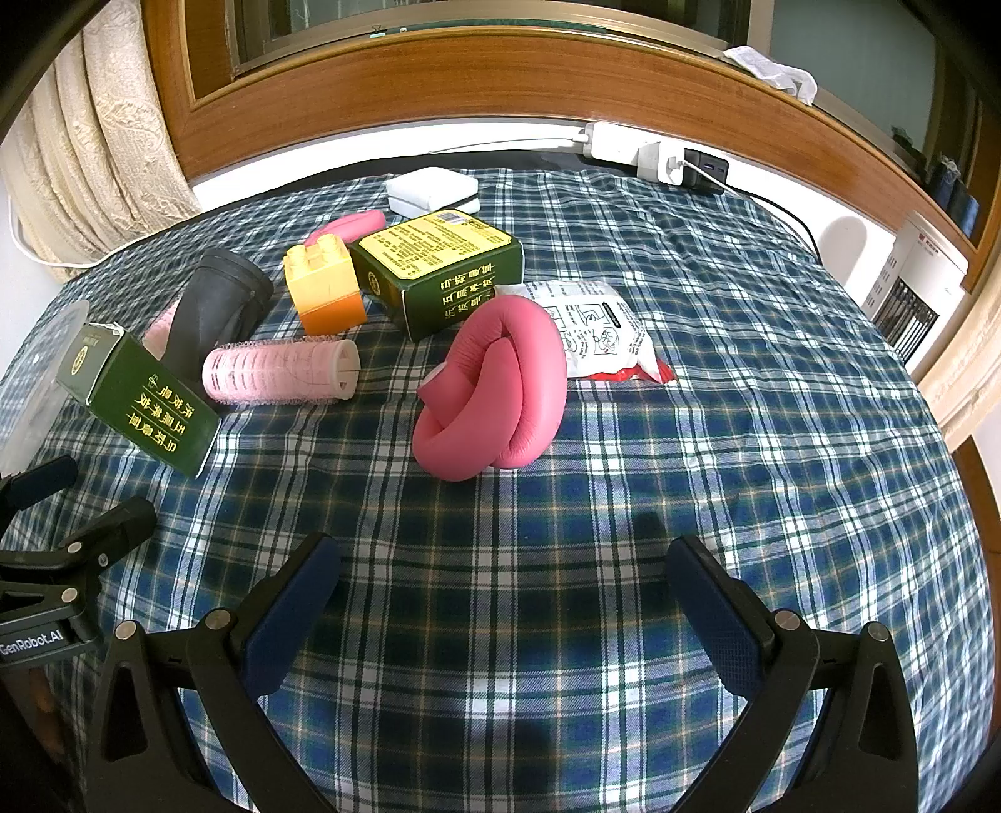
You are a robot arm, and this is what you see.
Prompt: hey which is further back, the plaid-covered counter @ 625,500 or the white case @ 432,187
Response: The white case is the more distant one.

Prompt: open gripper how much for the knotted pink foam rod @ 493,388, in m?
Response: 0.041 metres

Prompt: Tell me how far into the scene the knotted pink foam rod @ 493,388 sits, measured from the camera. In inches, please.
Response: Looks like 4.5 inches.

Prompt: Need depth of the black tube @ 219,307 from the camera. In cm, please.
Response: 14.3 centimetres, roughly.

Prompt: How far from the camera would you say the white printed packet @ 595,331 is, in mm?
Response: It's roughly 136 millimetres from the lens.

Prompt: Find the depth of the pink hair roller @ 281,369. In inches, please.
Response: 5.1 inches, roughly.

